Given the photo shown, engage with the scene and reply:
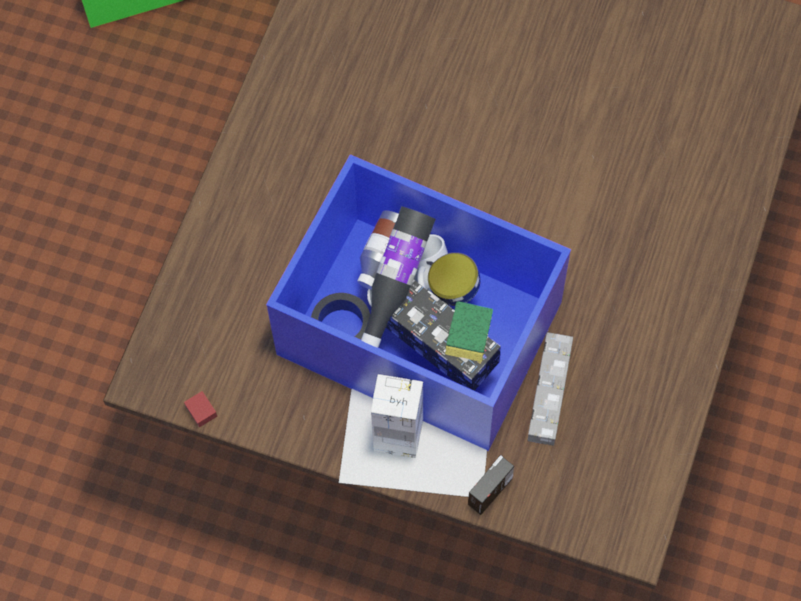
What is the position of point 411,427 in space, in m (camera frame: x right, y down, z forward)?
(0.018, 0.203, 2.862)

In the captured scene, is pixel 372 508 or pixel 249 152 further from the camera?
pixel 372 508

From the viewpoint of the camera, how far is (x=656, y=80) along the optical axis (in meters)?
3.284

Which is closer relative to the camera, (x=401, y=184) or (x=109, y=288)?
(x=401, y=184)

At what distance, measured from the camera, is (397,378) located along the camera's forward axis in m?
2.849

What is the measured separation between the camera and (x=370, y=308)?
3.109 m

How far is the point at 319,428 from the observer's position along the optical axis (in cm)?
302.7

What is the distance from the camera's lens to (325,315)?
3099 millimetres

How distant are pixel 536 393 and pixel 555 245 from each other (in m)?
0.264

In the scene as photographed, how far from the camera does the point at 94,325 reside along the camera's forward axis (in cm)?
375.7

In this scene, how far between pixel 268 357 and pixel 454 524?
0.694 metres

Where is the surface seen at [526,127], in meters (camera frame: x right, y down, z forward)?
(0.227, -0.312, 3.248)

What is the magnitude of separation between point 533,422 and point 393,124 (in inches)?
24.84

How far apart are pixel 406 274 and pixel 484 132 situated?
0.458 metres

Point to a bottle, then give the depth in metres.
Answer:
(396, 270), 2.892 metres

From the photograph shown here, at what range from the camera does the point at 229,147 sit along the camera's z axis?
3.240 metres

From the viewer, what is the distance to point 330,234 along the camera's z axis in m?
3.036

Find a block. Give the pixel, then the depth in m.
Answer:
(200, 409), 3.018 m
